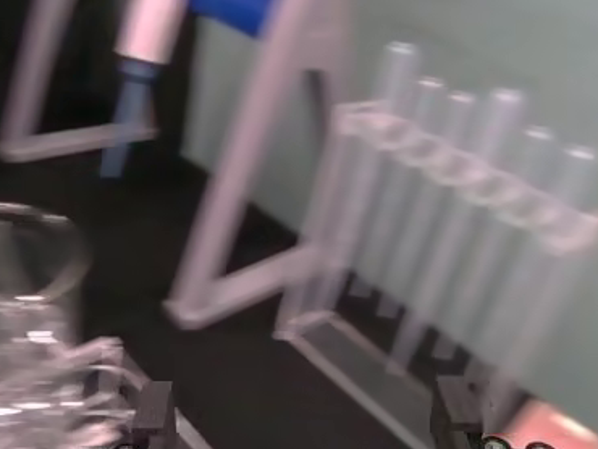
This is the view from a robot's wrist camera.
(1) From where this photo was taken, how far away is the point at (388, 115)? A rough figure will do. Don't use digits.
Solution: thirty-nine centimetres
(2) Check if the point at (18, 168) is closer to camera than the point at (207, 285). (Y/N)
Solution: N
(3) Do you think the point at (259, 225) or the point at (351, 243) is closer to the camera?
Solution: the point at (351, 243)
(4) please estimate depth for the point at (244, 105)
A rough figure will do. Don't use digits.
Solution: forty-one centimetres
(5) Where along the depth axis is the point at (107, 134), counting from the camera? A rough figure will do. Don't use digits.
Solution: sixty-eight centimetres
